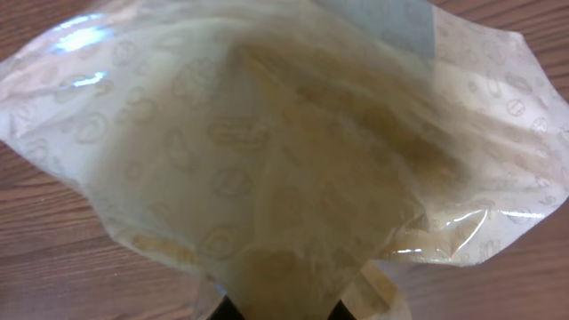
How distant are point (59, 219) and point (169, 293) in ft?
0.45

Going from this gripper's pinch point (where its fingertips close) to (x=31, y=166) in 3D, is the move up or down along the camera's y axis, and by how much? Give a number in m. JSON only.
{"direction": "up", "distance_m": 0.027}

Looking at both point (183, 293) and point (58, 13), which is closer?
point (58, 13)

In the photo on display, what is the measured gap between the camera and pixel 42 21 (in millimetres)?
252

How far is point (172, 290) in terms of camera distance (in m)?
0.30

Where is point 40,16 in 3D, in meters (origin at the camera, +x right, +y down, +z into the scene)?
(-0.212, -0.125, 0.252)

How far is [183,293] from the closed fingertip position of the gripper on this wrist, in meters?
0.25

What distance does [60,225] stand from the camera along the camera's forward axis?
29.2cm

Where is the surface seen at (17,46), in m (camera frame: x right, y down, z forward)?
(-0.238, -0.101, 0.258)

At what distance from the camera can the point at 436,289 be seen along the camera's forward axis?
0.28 meters

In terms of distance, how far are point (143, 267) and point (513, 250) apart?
35.9 cm

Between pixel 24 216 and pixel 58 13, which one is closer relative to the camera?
pixel 58 13

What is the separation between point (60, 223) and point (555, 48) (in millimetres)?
476

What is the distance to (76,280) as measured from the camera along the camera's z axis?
305 millimetres

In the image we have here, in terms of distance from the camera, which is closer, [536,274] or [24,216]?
[536,274]

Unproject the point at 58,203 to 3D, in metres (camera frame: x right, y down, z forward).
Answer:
(-0.225, 0.045, 0.287)

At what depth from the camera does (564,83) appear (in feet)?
0.76

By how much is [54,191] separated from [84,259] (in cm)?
7.6

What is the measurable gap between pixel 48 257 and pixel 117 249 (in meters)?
0.08

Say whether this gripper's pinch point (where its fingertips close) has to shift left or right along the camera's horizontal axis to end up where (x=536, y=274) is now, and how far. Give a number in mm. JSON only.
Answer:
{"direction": "right", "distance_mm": 237}

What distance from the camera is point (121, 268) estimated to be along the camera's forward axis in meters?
0.30

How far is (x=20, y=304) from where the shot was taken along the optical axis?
12.46 inches

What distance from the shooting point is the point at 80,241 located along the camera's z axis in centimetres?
29.5

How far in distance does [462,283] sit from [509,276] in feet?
0.14

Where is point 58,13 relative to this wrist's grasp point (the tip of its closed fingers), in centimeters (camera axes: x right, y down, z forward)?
(-19.5, -16.1, 15.5)
